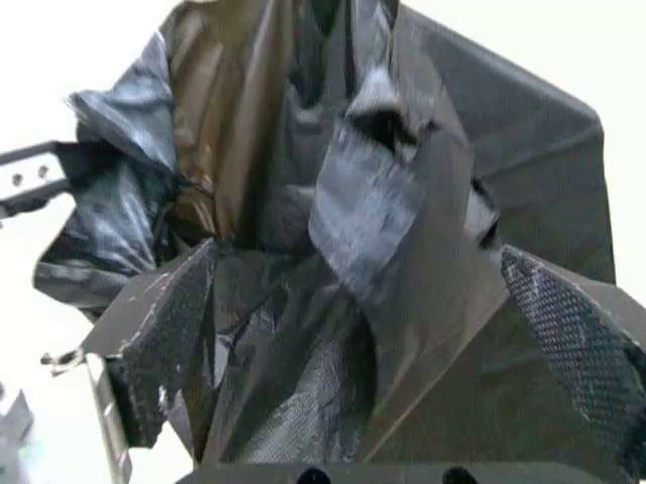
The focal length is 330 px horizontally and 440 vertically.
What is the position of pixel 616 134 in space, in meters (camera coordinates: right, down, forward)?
(0.211, -0.059, 0.225)

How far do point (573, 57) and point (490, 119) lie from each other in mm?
69

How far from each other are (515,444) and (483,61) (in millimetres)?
219

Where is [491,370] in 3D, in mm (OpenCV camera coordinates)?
(132, 72, 246)

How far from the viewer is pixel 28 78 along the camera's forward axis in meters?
0.345

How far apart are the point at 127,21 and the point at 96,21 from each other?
1.45 inches

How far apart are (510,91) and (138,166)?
0.236m

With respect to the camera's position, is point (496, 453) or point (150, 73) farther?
point (496, 453)

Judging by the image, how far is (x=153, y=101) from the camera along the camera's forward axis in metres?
0.182

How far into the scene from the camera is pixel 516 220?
22.3 centimetres

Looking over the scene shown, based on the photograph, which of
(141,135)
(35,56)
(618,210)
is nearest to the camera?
(141,135)

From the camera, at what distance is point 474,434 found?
0.855 ft

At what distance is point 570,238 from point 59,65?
475mm

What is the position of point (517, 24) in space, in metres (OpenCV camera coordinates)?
(0.140, -0.117, 0.225)

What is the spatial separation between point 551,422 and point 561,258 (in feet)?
0.318

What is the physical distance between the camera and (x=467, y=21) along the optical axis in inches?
9.15

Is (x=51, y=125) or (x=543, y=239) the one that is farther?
(x=51, y=125)

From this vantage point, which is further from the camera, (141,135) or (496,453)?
(496,453)

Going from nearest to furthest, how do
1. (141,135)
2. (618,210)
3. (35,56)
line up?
(141,135), (618,210), (35,56)

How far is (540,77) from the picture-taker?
21.3cm

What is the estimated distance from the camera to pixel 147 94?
0.181 meters

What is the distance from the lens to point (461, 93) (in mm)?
219

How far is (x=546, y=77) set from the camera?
0.227 meters
